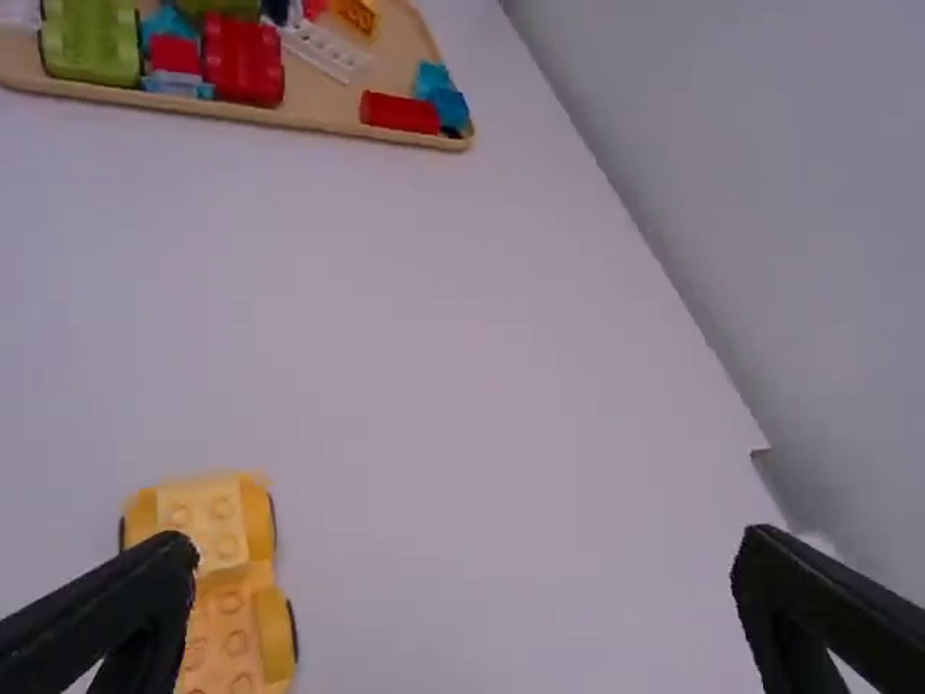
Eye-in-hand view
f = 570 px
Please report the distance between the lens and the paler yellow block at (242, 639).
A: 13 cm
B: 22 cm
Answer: B
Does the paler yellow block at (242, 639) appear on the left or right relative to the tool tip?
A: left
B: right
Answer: A
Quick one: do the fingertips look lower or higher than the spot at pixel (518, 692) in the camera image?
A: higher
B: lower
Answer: A
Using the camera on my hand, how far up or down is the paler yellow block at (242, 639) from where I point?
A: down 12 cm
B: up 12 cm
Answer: A
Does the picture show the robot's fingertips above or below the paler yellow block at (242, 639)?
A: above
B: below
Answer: A
